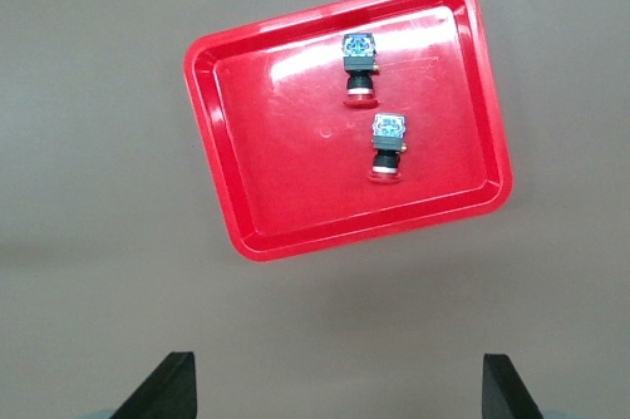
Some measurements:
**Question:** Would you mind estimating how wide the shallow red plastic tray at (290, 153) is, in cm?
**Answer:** 32.9 centimeters.

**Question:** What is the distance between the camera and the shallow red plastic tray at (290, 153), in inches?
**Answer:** 22.7 inches.

